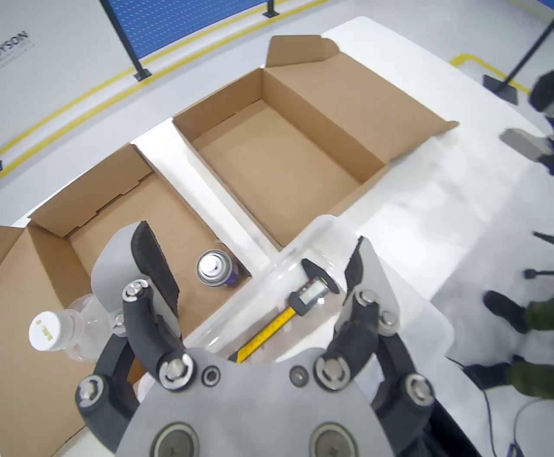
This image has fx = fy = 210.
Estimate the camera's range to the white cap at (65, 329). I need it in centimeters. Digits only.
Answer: 14.9
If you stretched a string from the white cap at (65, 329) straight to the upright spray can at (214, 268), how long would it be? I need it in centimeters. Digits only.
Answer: 13.1
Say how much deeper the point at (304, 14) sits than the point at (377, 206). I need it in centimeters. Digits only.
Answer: 166.6
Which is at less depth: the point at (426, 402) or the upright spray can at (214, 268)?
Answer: point at (426, 402)
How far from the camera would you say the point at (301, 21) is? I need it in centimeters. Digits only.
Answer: 198.8
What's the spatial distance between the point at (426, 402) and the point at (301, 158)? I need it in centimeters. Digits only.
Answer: 39.7
